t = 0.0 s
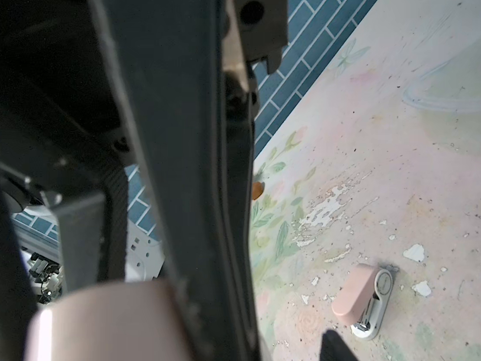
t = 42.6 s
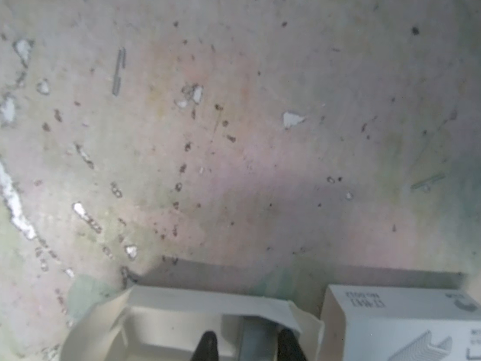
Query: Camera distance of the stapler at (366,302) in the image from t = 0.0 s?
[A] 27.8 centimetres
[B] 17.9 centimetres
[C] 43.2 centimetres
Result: A
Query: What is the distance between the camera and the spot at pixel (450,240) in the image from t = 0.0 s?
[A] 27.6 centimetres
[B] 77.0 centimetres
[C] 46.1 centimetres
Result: A
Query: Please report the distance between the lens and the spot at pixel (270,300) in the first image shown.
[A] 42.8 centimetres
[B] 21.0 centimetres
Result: A
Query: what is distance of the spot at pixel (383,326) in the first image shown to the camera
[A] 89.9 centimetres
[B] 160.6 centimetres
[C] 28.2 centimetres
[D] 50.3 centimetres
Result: C
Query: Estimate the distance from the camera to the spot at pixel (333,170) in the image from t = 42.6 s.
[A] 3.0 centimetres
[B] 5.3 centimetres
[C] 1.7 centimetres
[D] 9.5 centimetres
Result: D
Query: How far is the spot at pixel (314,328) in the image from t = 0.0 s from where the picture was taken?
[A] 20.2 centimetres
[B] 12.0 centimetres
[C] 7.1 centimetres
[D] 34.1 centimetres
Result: D
